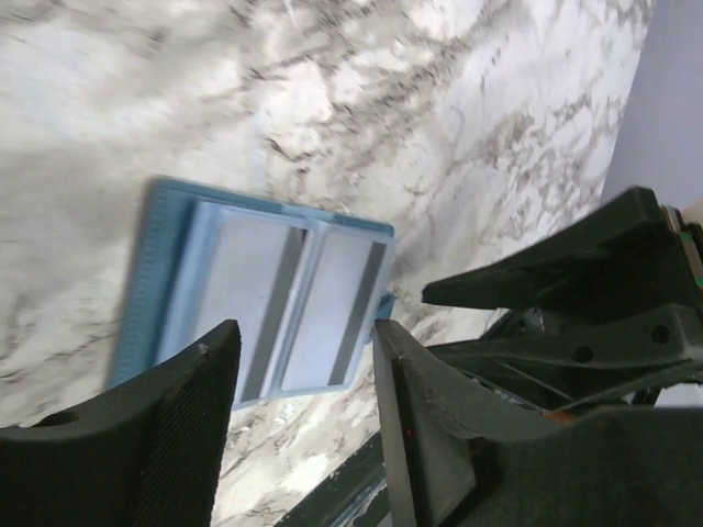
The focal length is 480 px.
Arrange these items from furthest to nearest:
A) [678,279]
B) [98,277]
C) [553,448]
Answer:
[678,279]
[98,277]
[553,448]

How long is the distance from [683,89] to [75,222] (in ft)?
2.302

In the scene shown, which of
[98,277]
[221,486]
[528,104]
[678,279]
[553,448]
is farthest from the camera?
[528,104]

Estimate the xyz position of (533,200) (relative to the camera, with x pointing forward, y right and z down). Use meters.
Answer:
(0.470, 0.176, -0.061)

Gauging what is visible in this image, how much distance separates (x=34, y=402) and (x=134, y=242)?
0.064 m

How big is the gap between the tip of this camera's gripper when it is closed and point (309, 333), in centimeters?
9.5

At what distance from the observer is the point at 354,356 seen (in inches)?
11.02

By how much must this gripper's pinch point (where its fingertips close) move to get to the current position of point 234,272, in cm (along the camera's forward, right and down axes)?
(4.2, -3.3, -1.7)

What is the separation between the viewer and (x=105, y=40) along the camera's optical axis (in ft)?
0.450

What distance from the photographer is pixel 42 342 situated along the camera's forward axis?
151 millimetres

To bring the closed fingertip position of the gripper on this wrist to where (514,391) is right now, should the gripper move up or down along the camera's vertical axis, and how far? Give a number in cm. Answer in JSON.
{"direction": "down", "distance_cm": 5.2}

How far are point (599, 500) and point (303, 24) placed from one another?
19.6 cm

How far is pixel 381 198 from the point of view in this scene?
0.894 ft

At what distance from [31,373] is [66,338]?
1.5cm

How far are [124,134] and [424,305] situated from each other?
10.18 inches

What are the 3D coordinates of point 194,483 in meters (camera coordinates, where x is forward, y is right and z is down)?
(0.094, -0.032, 0.045)

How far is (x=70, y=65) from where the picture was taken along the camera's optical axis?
13.3 centimetres

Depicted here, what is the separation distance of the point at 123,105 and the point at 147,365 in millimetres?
97

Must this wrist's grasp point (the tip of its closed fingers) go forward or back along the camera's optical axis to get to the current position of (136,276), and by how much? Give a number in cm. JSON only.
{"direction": "forward", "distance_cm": 2.1}

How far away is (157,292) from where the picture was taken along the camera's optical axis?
17.7cm

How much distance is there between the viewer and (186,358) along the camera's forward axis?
0.105 metres

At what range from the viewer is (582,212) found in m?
0.633

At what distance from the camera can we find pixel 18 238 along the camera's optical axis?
136mm

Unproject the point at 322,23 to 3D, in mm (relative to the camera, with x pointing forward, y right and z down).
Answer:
(198, -12, -100)

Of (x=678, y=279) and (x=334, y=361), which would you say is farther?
(x=334, y=361)

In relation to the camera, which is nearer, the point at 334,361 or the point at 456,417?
the point at 456,417

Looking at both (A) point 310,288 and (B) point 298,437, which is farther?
(B) point 298,437
